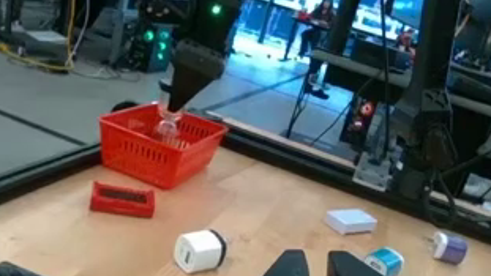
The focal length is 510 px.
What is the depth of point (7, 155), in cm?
252.7
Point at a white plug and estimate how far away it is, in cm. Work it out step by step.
Location: (198, 254)
Edges: (174, 251), (226, 251)
Span in the image = 226 - 174 = 52 px
Actual span ≈ 4.5 cm
Depth = focal length × actual span / span in the image = 510 × 4.5 / 52 = 44.1 cm
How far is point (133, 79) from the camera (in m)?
4.437
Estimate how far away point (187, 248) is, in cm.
43.4
